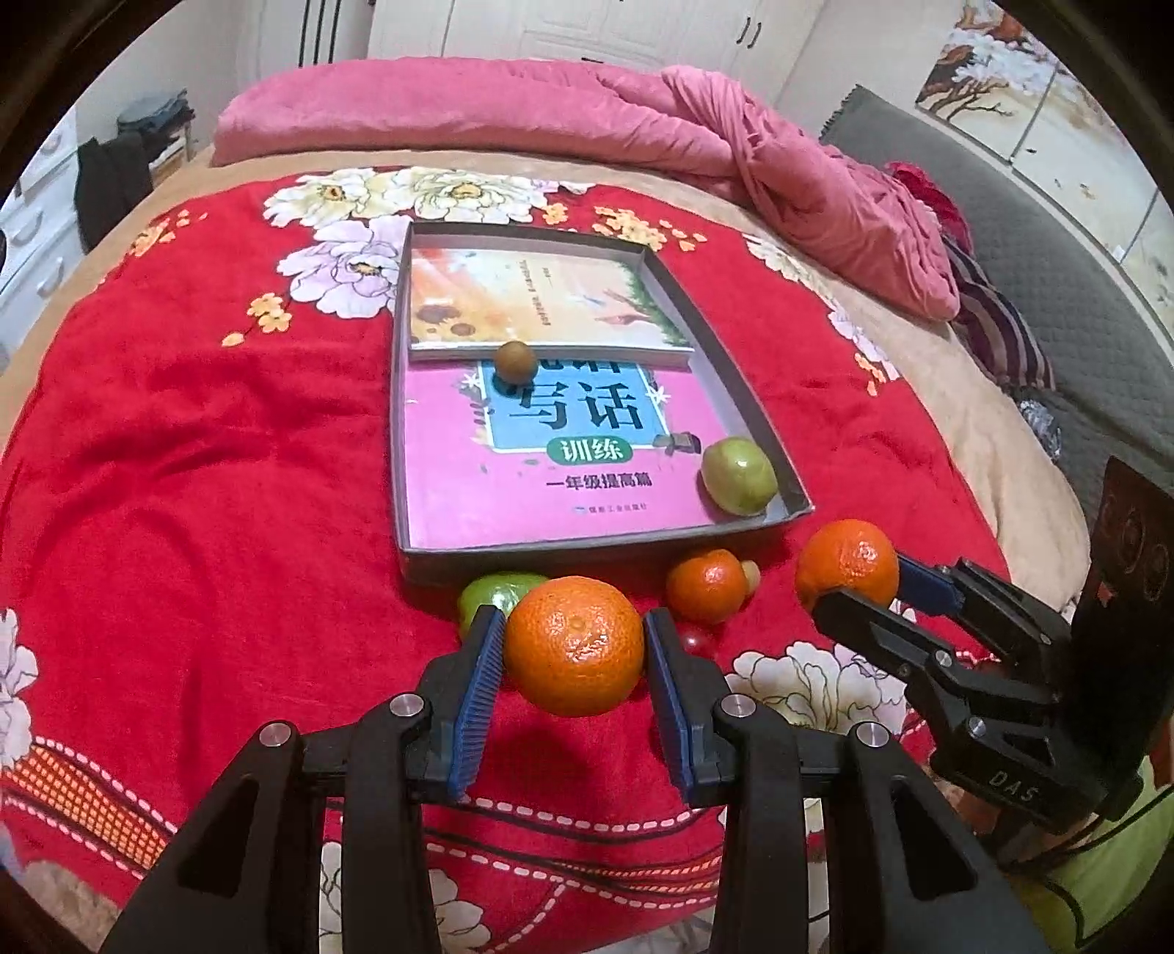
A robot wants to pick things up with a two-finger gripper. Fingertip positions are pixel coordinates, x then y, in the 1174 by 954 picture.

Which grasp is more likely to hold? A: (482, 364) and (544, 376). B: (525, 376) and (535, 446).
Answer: A

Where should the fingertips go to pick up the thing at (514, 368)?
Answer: [[482, 363], [545, 376]]

